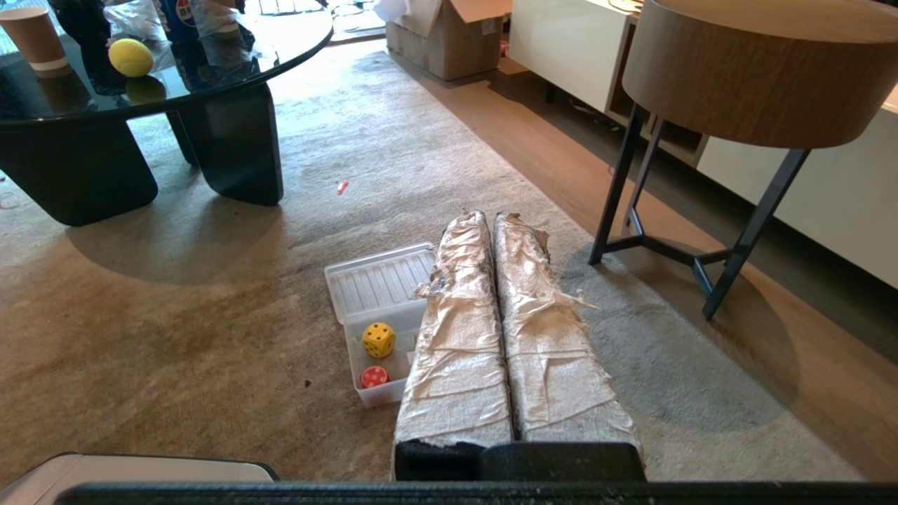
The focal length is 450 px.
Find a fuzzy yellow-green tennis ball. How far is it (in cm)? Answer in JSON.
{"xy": [129, 53], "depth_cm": 81.1}
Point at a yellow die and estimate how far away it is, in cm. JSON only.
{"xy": [379, 337], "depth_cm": 88.1}
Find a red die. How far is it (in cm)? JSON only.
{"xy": [375, 376], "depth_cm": 81.7}
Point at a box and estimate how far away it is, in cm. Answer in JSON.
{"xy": [444, 36], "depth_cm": 183.1}
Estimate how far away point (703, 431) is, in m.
0.81
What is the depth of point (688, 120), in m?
0.71
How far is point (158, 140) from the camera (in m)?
1.52
